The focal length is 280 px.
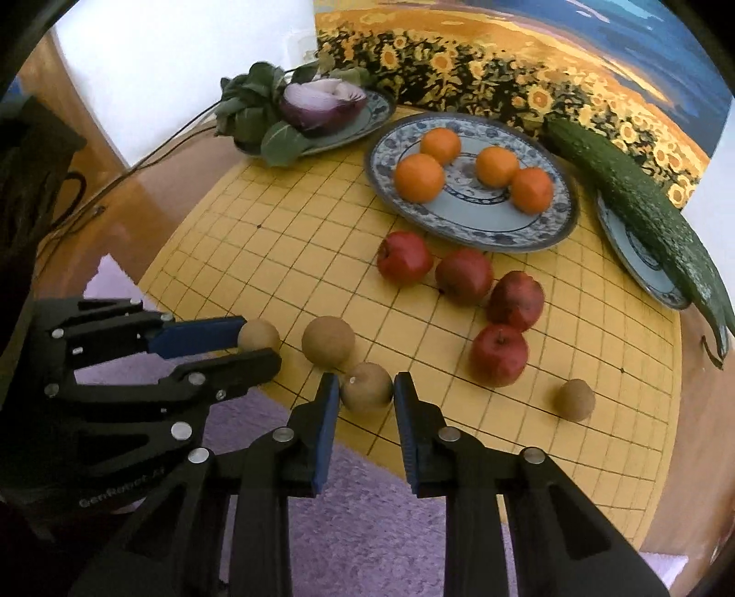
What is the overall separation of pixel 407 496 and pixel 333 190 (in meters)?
0.212

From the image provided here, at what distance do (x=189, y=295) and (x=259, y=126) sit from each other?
0.153 meters

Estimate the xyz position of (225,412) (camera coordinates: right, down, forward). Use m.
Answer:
(-0.080, 0.059, 0.136)

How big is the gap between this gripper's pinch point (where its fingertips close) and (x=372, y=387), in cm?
1.3

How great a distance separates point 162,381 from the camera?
83 mm

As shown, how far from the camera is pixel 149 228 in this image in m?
0.225

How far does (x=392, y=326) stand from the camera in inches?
6.20

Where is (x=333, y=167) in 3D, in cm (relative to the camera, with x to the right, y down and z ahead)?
(-3.0, -12.1, 22.2)

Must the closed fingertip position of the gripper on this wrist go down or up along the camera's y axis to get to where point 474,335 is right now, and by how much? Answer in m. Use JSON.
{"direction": "up", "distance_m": 0.021}

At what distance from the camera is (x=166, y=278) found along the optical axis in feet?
0.619

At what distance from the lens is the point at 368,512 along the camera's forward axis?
4.31 inches

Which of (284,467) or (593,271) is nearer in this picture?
(284,467)

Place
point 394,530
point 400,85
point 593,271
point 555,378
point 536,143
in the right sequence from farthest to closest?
point 400,85 → point 536,143 → point 593,271 → point 555,378 → point 394,530

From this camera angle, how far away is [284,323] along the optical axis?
0.163 metres

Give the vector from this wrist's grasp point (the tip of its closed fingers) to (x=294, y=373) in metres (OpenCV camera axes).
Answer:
(-0.042, 0.000, 0.021)

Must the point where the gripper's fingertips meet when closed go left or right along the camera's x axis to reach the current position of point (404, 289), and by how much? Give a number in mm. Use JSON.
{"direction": "right", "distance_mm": 20}

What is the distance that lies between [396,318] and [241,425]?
0.346 ft

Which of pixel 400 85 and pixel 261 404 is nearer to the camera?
pixel 261 404

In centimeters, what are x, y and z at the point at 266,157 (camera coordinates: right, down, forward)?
(-8.3, -12.2, 19.6)

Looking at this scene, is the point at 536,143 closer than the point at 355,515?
No

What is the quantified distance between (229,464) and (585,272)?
23.4 centimetres

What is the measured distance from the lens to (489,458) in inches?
2.57

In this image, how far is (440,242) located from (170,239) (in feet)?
0.764

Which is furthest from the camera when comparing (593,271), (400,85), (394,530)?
(400,85)

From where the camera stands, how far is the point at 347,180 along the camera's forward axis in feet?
0.698

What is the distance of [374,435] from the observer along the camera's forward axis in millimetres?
133

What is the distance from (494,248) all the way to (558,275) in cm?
5.9
